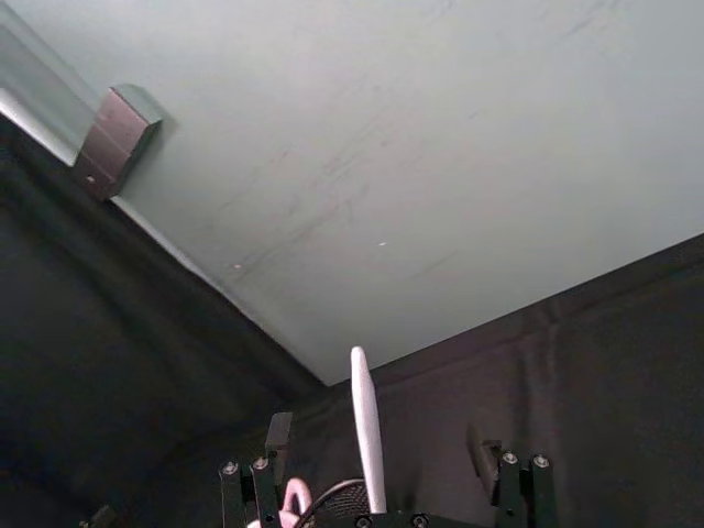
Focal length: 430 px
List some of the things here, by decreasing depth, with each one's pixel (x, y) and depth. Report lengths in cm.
black curtain: [113, 354]; 90.4 cm
black curtain: [603, 377]; 30.8 cm
black mesh basket: [345, 498]; 25.8 cm
white plastic stick: [363, 389]; 19.0 cm

